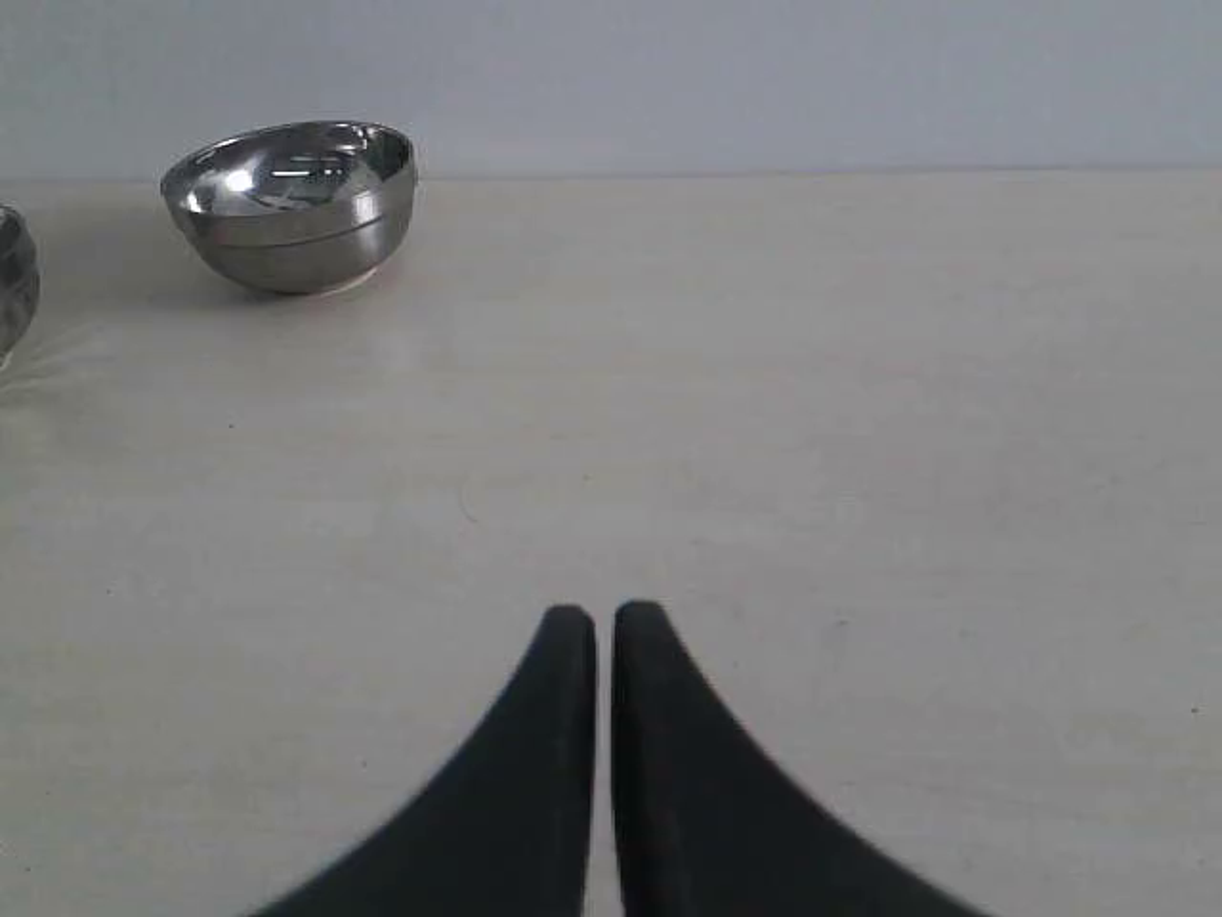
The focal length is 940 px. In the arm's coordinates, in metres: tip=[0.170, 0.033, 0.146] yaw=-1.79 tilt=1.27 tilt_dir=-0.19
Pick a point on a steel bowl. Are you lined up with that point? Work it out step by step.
Steel bowl: pixel (287, 228)
Going straight down, the gripper lands: below the picture
Error right in the picture: about -0.173 m
Error up in the picture: about 0.371 m
Picture right, in the arm's axes = (cos(yaw), sin(yaw)) = (cos(-1.79), sin(-1.79)) = (-0.217, -0.976)
Picture up, in the arm's axes = (-sin(yaw), cos(yaw)) = (0.976, -0.217)
Move = error right * picture right + error up * picture up = -0.173 * (-0.217, -0.976) + 0.371 * (0.976, -0.217) = (0.400, 0.088) m
New position = tip + move = (0.170, 0.033) + (0.400, 0.088) = (0.570, 0.121) m
Length of the move = sqrt(0.400^2 + 0.088^2) = 0.410 m
Lined up (within 0.02 m)? 0.410 >= 0.02, so no
